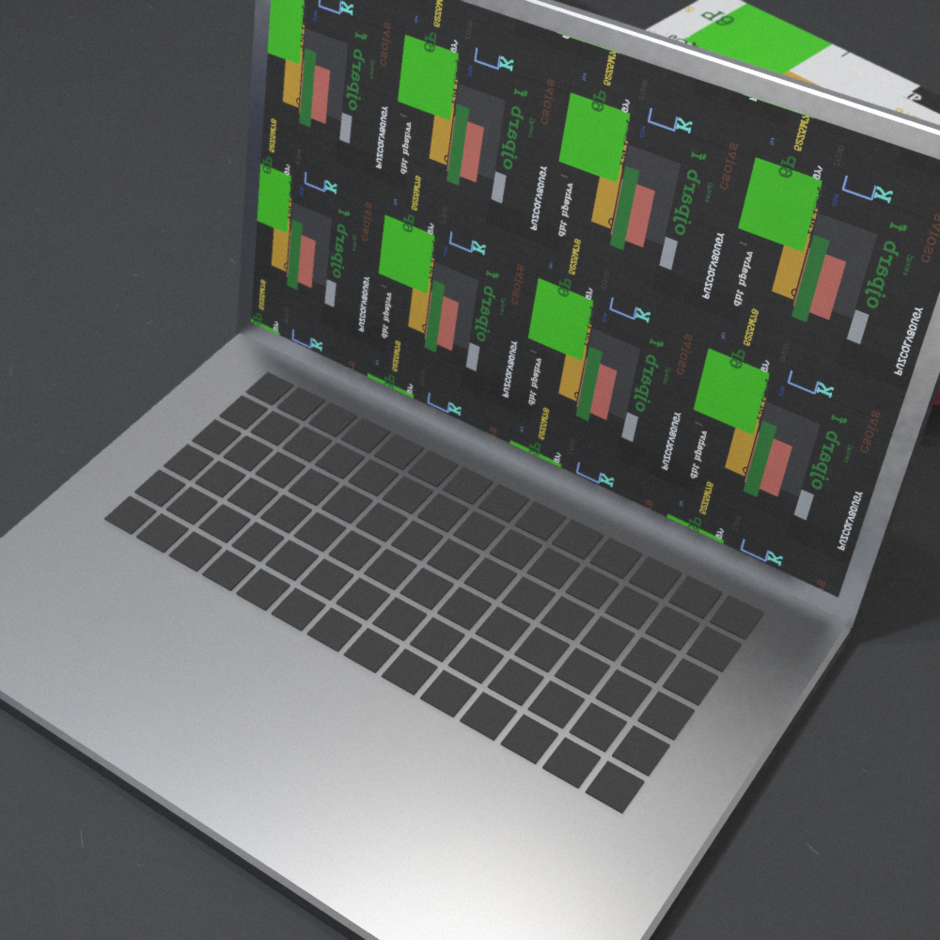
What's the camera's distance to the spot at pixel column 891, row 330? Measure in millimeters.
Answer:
561
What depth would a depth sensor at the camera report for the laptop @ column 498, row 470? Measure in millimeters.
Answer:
686
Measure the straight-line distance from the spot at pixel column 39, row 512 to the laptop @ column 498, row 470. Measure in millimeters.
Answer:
203
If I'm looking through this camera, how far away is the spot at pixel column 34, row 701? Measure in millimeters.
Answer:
609
